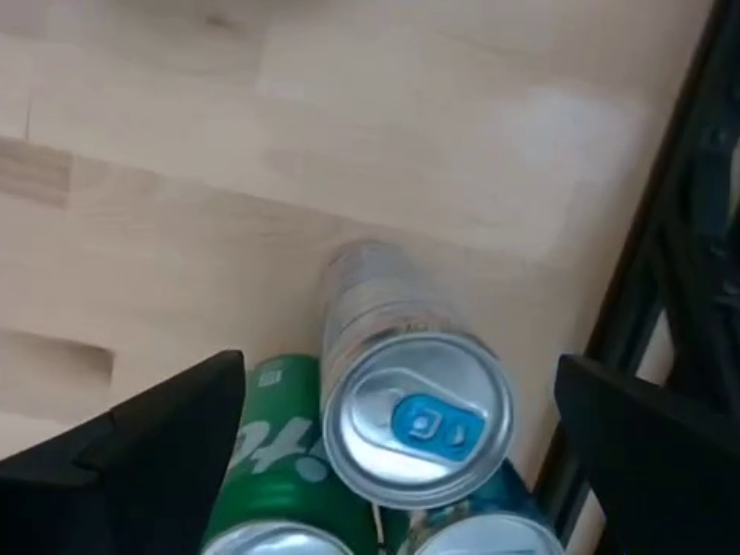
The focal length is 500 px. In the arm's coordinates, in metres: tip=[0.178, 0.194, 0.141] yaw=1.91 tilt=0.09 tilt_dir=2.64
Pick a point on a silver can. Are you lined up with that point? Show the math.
Silver can: at (417, 387)
Spot straight below the gripper: (386, 320)
Offset right in the picture ≈ 0.008 m
Offset up in the picture ≈ -0.017 m
Picture right, in the arm's axes = (cos(yaw), sin(yaw)) = (cos(1.91), sin(1.91)) = (-0.333, 0.943)
Picture up, in the arm's axes = (-sin(yaw), cos(yaw)) = (-0.943, -0.333)
Move = offset right · picture right + offset up · picture up = 0.008 · (-0.333, 0.943) + (-0.017) · (-0.943, -0.333) = (0.013, 0.013) m
New position = tip + move = (0.178, 0.194) + (0.013, 0.013) = (0.191, 0.207) m
Length of the move = √(0.013² + 0.013²) = 0.018 m
Lined up (within 0.02 m)? 0.018 < 0.02, so yes
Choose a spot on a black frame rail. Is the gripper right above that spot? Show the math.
Black frame rail: at (703, 253)
Spot straight below the gripper: (386, 320)
Offset right in the picture ≈ 0.162 m
Offset up in the picture ≈ -0.005 m (as if seen from straight overhead; perspective puts the point's pixel above the landing spot)
Picture right, in the arm's axes = (cos(yaw), sin(yaw)) = (cos(1.91), sin(1.91)) = (-0.333, 0.943)
Picture up, in the arm's axes = (-sin(yaw), cos(yaw)) = (-0.943, -0.333)
Move = offset right · picture right + offset up · picture up = 0.162 · (-0.333, 0.943) + (-0.005) · (-0.943, -0.333) = (-0.049, 0.154) m
New position = tip + move = (0.178, 0.194) + (-0.049, 0.154) = (0.129, 0.348) m
Length of the move = √((-0.049)² + 0.154²) = 0.162 m
Lined up (within 0.02 m)? 0.162 ≥ 0.02, so no
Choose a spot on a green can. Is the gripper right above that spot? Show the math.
Green can: at (289, 511)
Spot straight below the gripper: (386, 320)
Offset right in the picture ≈ -0.029 m
Offset up in the picture ≈ -0.063 m
Picture right, in the arm's axes = (cos(yaw), sin(yaw)) = (cos(1.91), sin(1.91)) = (-0.333, 0.943)
Picture up, in the arm's axes = (-sin(yaw), cos(yaw)) = (-0.943, -0.333)
Move = offset right · picture right + offset up · picture up = -0.029 · (-0.333, 0.943) + (-0.063) · (-0.943, -0.333) = (0.069, -0.006) m
New position = tip + move = (0.178, 0.194) + (0.069, -0.006) = (0.247, 0.188) m
Length of the move = √(0.069² + (-0.006)²) = 0.069 m
Lined up (within 0.02 m)? 0.069 ≥ 0.02, so no
